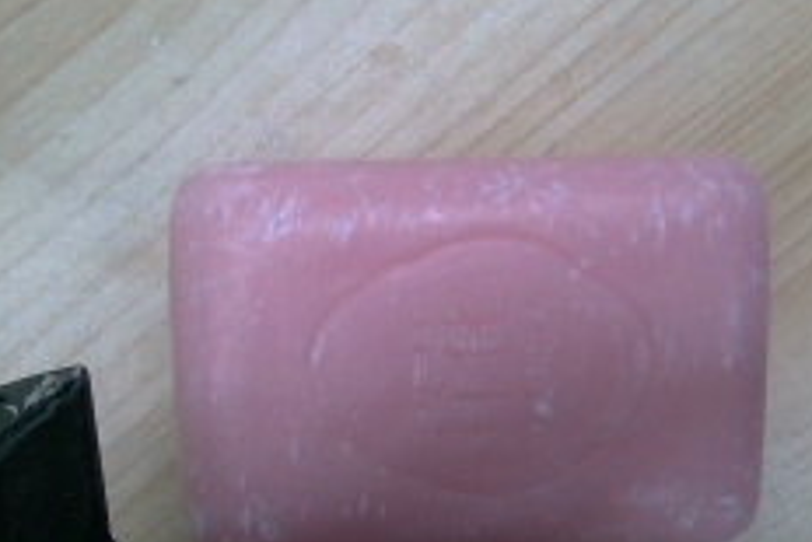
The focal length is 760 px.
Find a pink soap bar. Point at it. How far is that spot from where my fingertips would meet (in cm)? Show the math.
Where the fingertips would meet: pixel (467, 395), depth: about 11.2 cm
Pink soap bar: pixel (467, 330), depth: about 9.3 cm
Ahead = object depth - fingertip depth = 9.3 - 11.2 = -1.9 cm
Right of the fingertips: about -0.2 cm
Down from the fingertips: about -0.8 cm
Straight-line distance = sqrt(ahead^2 + right^2 + down^2) = sqrt((-1.9)^2 + (-0.2)^2 + (-0.8)^2) = 2.1 cm
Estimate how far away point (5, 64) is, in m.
0.116
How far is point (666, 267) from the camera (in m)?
0.093
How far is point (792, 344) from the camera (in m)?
0.124
